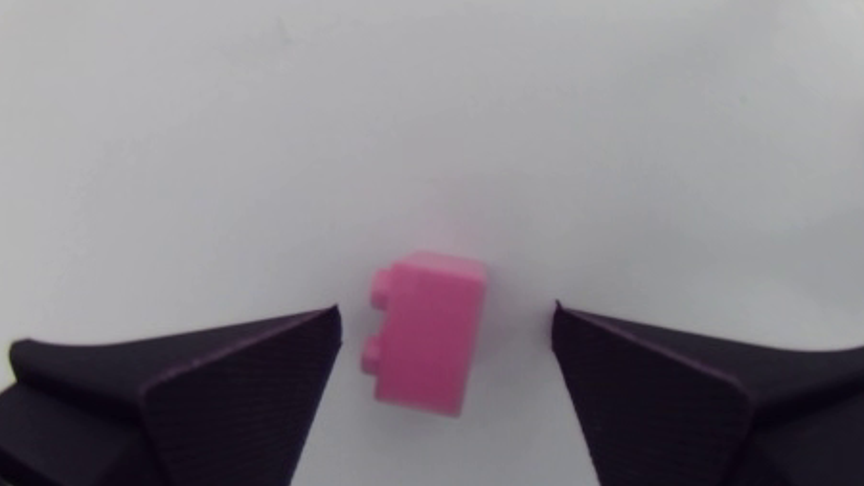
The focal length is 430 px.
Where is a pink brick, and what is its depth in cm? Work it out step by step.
Location: (428, 291)
Endpoints: (384, 324), (473, 339)
Size in pixels = sqrt((473 - 384)^2 + (339 - 324)^2) = 90 px
Physical size ≈ 1.9 cm
Depth = focal length * physical size / size in pixels = 430 * 1.9 / 90 = 9.1 cm
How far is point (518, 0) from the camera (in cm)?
11.8
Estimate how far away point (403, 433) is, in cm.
11.8
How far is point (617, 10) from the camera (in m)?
0.12
